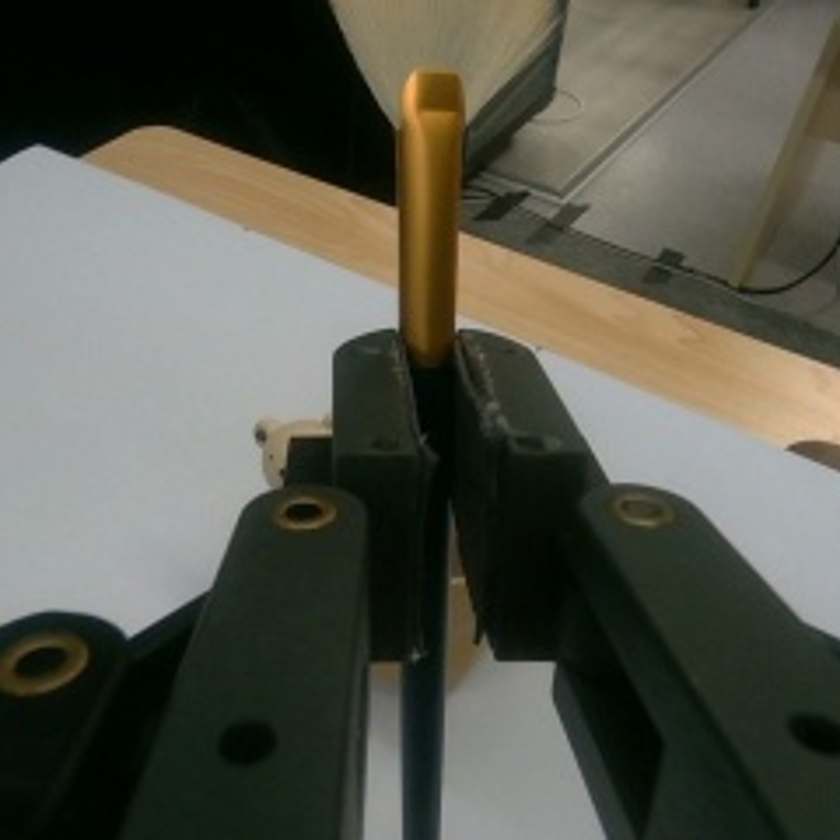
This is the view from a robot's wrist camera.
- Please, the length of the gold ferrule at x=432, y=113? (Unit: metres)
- Probably 0.036 m.
